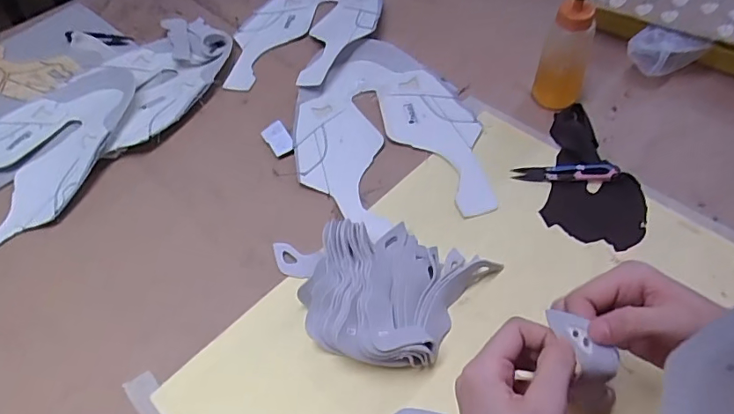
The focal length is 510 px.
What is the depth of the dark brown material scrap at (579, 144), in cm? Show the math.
Edge pixels: (553, 115), (644, 237)
Real size ~ 15.2 cm
Apparent size = sqrt((644 - 553)**2 + (237 - 115)**2) = 152 px
Distance = focal length * real size / apparent size = 510 * 15.2 / 152 = 51.0 cm
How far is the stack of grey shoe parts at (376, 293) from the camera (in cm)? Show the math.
Edge pixels: (279, 269), (502, 269)
Real size ~ 19.5 cm
Apparent size = 502 - 279 = 223 px
Distance = focal length * real size / apparent size = 510 * 19.5 / 223 = 44.6 cm
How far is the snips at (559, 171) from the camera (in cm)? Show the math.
Edge pixels: (511, 171), (620, 171)
Real size ~ 10.9 cm
Apparent size = 620 - 511 = 109 px
Distance = focal length * real size / apparent size = 510 * 10.9 / 109 = 51.0 cm
